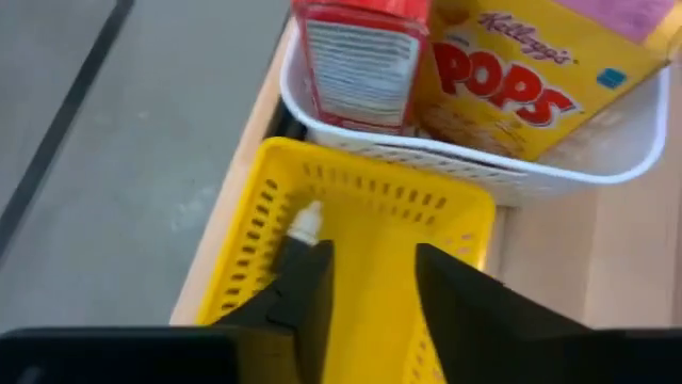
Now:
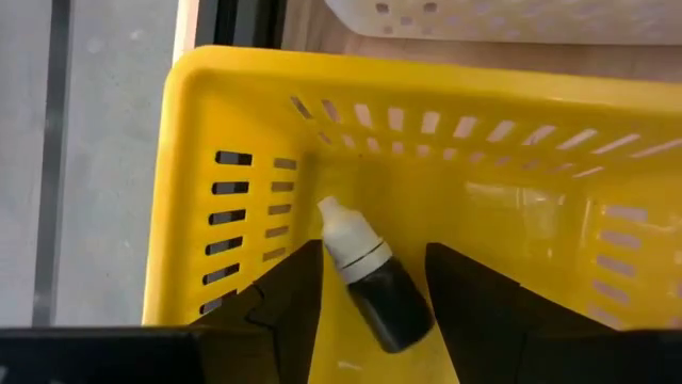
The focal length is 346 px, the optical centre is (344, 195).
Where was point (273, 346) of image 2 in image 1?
on the gripper
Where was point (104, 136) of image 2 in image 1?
[81, 193]
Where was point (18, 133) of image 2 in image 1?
out of view
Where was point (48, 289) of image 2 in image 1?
out of view
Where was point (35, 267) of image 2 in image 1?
out of view
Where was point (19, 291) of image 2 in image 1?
out of view
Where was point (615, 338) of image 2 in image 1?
on the gripper
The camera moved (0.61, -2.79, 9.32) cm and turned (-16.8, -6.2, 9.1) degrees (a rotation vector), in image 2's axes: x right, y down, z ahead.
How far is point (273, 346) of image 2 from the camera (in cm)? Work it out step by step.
Same point in image 1: it moves with the camera, so can't triangulate
Depth by eye ≈ 5.8 cm
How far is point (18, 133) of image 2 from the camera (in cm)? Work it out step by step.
Same point in image 1: out of view, so can't triangulate
Depth by eye ≈ 117.9 cm
